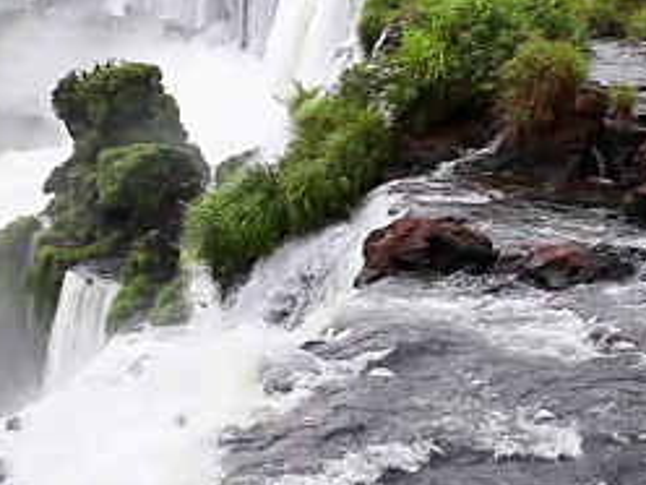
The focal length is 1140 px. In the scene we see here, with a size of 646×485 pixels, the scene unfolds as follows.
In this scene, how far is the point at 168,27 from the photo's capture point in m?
41.2

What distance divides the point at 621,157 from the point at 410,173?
7.62 feet

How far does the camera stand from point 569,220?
37.7 feet

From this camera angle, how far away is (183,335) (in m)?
10.9

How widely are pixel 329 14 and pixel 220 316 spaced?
17134mm

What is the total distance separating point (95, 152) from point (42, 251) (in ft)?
10.6

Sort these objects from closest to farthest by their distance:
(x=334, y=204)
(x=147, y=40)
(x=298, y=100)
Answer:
1. (x=334, y=204)
2. (x=298, y=100)
3. (x=147, y=40)

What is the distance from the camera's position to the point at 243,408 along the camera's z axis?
792cm

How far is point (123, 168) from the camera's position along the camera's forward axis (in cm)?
1836

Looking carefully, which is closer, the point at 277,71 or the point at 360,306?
the point at 360,306

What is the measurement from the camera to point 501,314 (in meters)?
9.21

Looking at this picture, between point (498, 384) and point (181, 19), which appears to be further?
point (181, 19)

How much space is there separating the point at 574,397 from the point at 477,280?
2.38 m

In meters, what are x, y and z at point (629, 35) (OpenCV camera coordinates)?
(5.23, -3.54, 19.21)

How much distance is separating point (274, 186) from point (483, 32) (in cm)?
347

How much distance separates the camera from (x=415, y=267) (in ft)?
33.4

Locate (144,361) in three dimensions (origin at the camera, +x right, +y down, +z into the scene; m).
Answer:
(-1.45, 0.96, 9.35)

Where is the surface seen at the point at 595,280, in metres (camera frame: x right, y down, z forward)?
(2.34, 0.32, 9.77)

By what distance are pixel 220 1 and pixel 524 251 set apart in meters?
31.4

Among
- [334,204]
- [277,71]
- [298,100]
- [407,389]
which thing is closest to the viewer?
[407,389]

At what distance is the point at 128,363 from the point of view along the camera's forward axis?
9352 mm

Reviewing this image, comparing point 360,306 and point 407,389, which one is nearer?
point 407,389

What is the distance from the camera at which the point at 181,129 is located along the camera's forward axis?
72.2 feet
